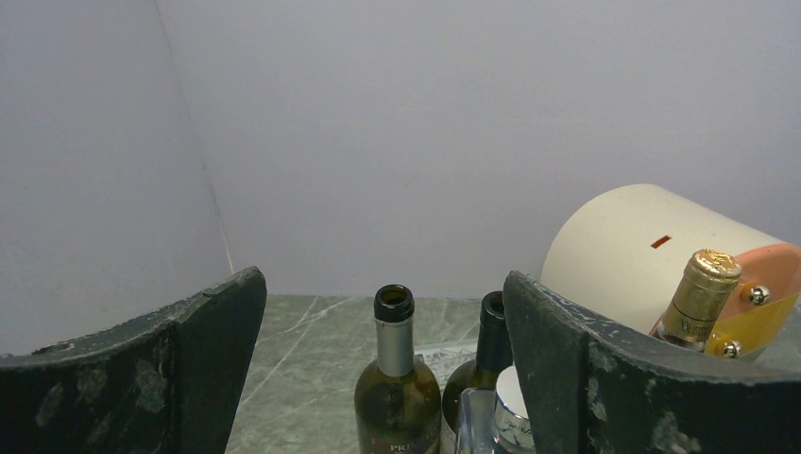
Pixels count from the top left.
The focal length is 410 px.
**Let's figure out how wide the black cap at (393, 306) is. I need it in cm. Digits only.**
3

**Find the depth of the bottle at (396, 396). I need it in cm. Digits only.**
32

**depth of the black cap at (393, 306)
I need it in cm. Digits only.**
28

